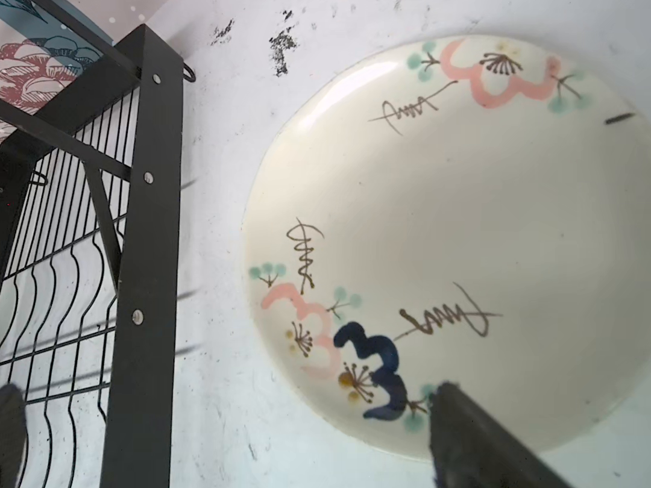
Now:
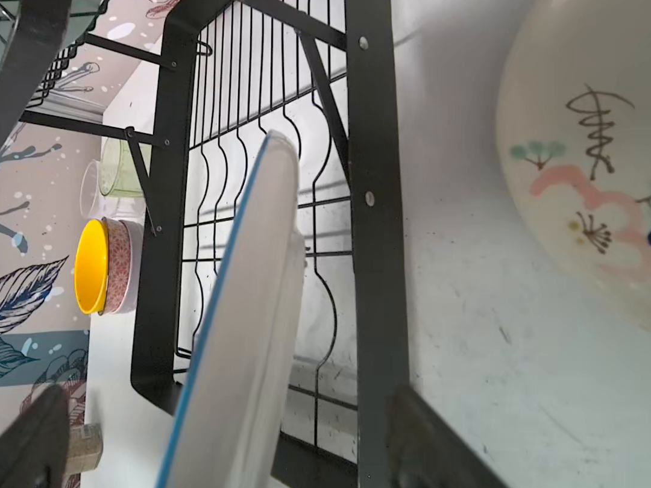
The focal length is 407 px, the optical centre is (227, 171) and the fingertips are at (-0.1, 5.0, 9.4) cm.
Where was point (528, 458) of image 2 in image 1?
out of view
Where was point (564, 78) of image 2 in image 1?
[284, 213]
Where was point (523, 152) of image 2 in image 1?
[258, 272]
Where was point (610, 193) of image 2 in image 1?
[312, 305]
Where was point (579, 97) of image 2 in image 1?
[293, 228]
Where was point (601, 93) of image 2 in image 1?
[306, 225]
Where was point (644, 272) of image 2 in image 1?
[331, 369]
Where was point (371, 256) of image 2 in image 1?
[131, 374]
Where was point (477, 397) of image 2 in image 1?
out of view
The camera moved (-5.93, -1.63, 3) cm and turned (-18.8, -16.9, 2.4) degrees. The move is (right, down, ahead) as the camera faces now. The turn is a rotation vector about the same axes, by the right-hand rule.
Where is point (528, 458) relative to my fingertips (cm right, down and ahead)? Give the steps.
Match in image 1: out of view, so can't triangulate
Depth by eye ~ 20.2 cm
Right of the camera ~ 15.0 cm
Down from the camera ~ 13.4 cm
Offset = (right, down, depth) - fingertips = (15.0, 13.4, 20.2) - (-0.1, 5.0, 9.4) = (15.1, 8.4, 10.8) cm
Between the fingers? no
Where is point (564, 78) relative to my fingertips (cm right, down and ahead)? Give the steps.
Match in image 1: (284, 213)
Lens distortion: small
With the camera's turn undone = (284, 213) rotated by (18.8, 16.9, -2.4) degrees = (419, 69)
Shift in x = 419 - 564 = -145 px
Pixels from centre = 419 - 227 = 192 px
Depth = (focal length * move right - pixels from centre * move ahead) / shift = (407 * (-5.93) - 192 * 3) / (-145) = (-2413.51 - 576) / (-145) = -2989.51 / (-145) = 20.6 cm
Right of the camera ~ 17.1 cm
Down from the camera ~ -4.4 cm
Offset = (right, down, depth) - fingertips = (17.1, -4.4, 20.6) - (-0.1, 5.0, 9.4) = (17.2, -9.4, 11.2) cm
Between the fingers? no
